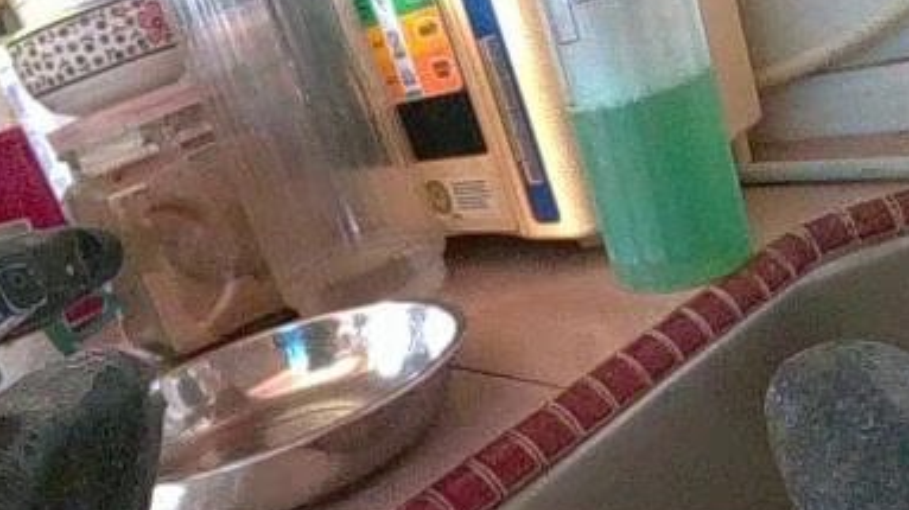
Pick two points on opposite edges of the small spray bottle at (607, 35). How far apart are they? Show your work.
Actual span ~ 5.7 cm
Edge pixels: (553, 48), (701, 15)
Span in the image = sqrt((701 - 553)**2 + (48 - 15)**2) = 152 px
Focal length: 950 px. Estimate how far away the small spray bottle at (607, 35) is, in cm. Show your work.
Depth = focal length * actual span / span in the image = 950 * 5.7 / 152 = 35.6 cm
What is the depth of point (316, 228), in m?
0.506
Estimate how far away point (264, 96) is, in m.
0.471
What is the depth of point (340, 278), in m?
0.504
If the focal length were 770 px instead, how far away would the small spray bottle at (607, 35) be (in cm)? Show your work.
Depth = focal length * actual span / span in the image = 770 * 5.7 / 152 = 28.9 cm
